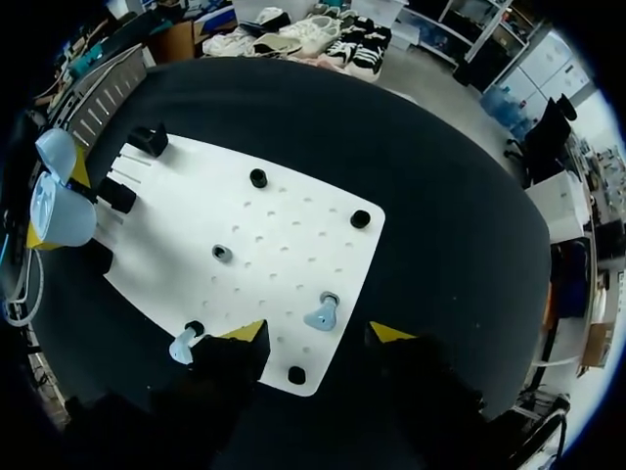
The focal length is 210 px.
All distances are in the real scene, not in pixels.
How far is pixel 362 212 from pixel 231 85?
8.55 inches

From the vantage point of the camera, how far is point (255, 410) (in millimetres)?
127

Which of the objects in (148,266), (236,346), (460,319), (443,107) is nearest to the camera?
(236,346)

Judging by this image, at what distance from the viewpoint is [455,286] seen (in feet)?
0.529

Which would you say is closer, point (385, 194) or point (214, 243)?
point (214, 243)

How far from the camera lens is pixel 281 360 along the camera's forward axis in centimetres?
12.9

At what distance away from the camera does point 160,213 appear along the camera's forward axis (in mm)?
136

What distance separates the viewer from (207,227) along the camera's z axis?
13.9 cm

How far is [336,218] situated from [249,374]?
116 millimetres

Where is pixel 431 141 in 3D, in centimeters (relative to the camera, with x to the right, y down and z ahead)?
(13.0, -11.9, 18.7)

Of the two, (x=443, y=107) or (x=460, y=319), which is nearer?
(x=460, y=319)

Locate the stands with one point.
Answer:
(118, 193)

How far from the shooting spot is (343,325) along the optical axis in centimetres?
13.8

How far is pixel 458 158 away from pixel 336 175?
0.161 metres

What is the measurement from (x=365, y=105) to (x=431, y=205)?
0.130 m

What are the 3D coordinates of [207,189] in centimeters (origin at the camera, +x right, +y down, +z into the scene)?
(-8.7, -4.5, 14.3)

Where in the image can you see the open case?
[57,206]

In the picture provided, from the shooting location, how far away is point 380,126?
0.181 metres

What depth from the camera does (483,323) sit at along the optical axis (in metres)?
0.159

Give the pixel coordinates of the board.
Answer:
[284, 245]
